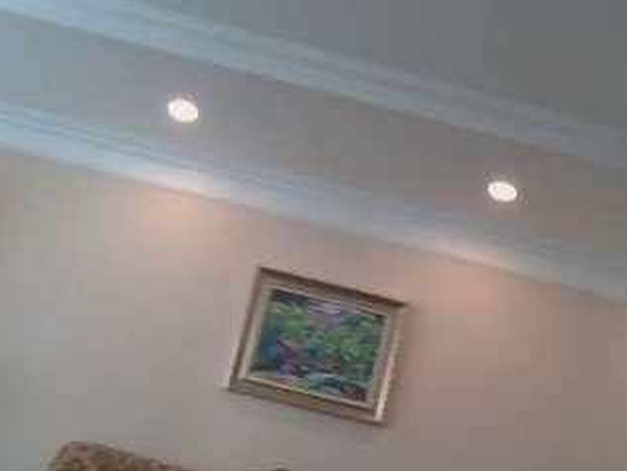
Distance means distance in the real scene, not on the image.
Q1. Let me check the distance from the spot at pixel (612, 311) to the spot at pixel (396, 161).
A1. 1.45 m

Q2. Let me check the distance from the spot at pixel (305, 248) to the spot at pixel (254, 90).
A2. 0.98 m

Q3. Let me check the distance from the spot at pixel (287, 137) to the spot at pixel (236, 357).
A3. 1.08 m

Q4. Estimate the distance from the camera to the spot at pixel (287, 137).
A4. 3.67 m

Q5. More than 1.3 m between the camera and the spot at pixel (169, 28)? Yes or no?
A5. Yes

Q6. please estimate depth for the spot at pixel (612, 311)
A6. 3.98 m

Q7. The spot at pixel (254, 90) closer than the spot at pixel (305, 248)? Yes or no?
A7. Yes

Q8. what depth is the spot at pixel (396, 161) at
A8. 3.61 m

